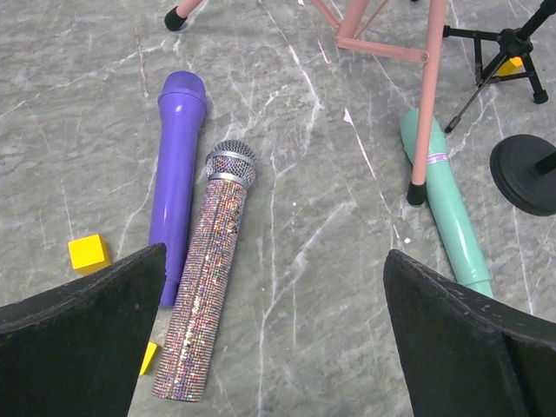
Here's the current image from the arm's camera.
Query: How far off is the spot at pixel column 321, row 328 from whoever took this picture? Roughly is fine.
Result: 35 centimetres
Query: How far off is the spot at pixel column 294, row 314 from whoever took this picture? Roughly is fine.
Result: 35 centimetres
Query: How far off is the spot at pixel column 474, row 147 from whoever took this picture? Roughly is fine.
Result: 47 centimetres
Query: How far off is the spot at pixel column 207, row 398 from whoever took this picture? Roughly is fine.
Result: 31 centimetres
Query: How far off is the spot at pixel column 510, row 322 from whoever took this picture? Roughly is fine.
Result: 8 centimetres
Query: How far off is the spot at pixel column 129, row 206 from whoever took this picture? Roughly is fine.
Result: 37 centimetres
